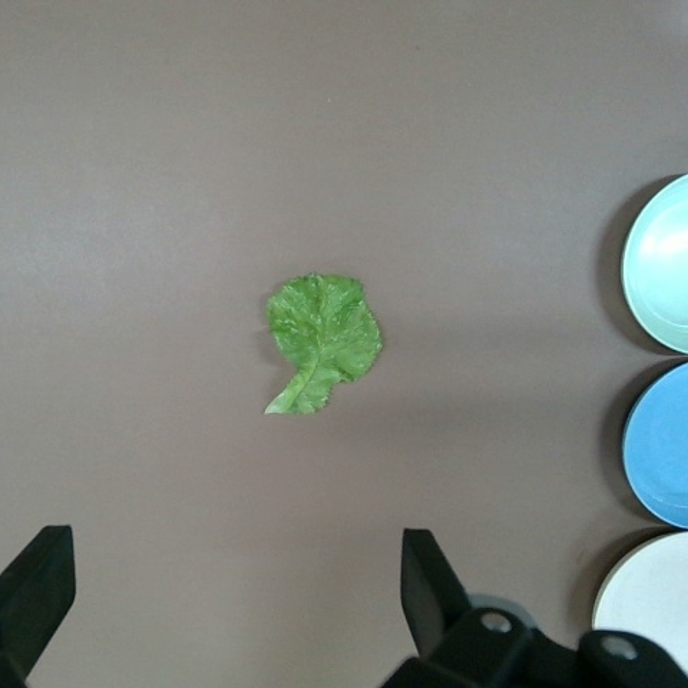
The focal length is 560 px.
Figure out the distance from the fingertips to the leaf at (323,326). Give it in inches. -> Roughly 17.5 in
